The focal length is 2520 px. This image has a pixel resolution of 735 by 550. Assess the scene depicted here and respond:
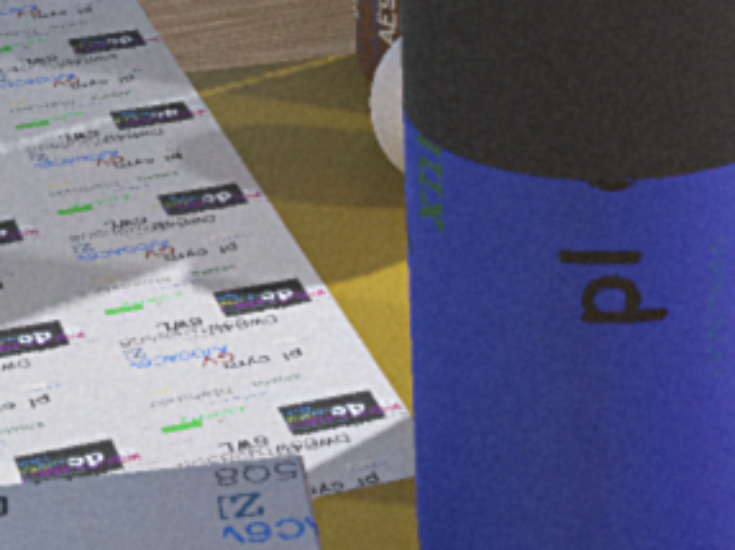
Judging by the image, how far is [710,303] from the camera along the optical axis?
14.11 inches

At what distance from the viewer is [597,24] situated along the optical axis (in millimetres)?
336

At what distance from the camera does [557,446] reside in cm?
36.7

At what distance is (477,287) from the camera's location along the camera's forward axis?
0.362m

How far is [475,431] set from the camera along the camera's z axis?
37.4 cm
